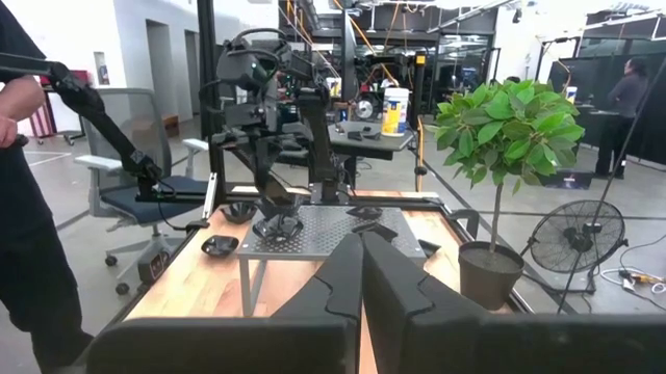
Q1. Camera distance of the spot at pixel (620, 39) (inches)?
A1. 167.7 in

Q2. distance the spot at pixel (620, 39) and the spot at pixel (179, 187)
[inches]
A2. 219.1 in

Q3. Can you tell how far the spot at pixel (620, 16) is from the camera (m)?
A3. 4.319 m

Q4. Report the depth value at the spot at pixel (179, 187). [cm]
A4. 116.4 cm

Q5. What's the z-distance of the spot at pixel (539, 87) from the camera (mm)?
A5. 526 mm

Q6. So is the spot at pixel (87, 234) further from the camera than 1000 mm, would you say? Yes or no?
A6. Yes

